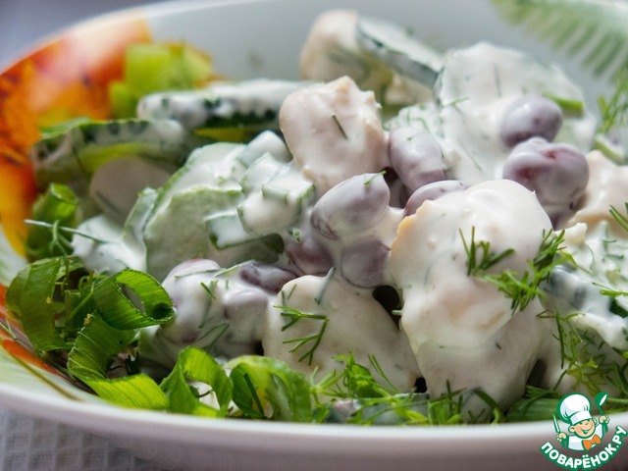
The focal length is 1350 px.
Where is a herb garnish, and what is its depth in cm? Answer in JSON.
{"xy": [511, 278], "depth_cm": 22.8}
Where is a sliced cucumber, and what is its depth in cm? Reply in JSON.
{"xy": [222, 104], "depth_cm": 31.0}
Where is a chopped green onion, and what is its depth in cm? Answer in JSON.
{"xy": [270, 390], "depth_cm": 23.0}
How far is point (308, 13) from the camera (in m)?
0.367
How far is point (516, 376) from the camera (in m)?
0.241
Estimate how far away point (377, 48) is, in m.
0.325
